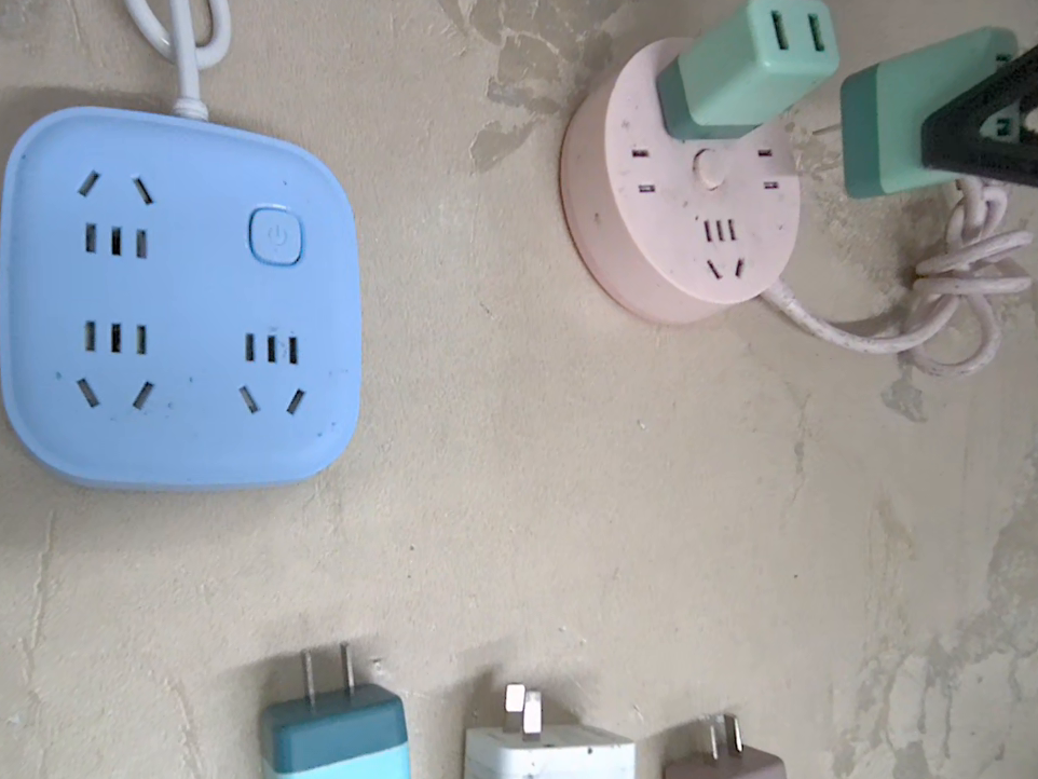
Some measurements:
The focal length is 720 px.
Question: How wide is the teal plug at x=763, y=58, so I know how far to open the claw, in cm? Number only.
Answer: 3.7

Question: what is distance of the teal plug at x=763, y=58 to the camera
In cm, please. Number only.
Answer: 25.1

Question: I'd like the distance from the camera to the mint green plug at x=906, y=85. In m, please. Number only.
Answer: 0.251

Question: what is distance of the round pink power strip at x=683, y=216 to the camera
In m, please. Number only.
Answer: 0.279

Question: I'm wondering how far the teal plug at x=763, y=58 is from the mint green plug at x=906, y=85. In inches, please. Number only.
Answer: 2.0

